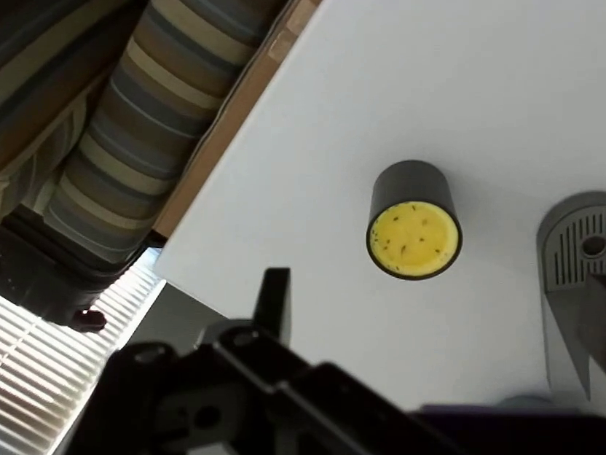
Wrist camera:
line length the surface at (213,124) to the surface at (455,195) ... 296 mm
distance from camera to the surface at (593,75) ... 498 mm
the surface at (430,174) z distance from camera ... 546 mm
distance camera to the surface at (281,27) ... 564 mm
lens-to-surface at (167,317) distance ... 1185 mm
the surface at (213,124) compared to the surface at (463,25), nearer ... the surface at (463,25)
